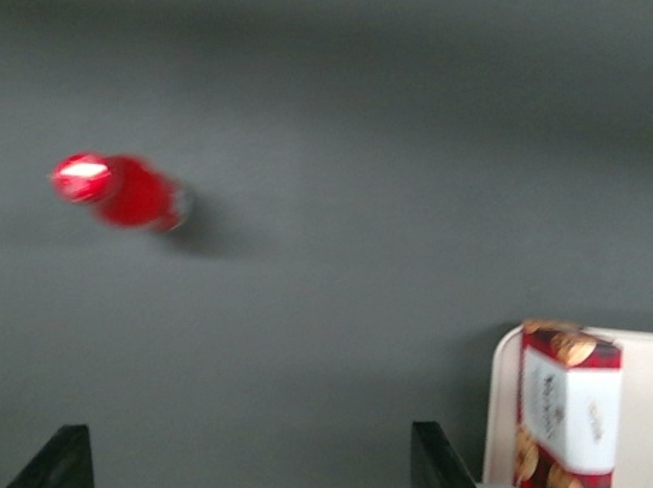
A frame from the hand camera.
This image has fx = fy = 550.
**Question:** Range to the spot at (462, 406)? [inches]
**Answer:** 19.4 inches

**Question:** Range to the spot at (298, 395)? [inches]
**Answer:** 19.0 inches

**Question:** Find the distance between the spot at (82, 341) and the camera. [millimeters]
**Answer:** 472 millimeters

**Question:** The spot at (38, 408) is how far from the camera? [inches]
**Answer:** 18.4 inches

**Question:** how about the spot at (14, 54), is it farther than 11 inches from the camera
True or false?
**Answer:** true

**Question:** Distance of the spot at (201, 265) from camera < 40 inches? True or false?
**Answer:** true

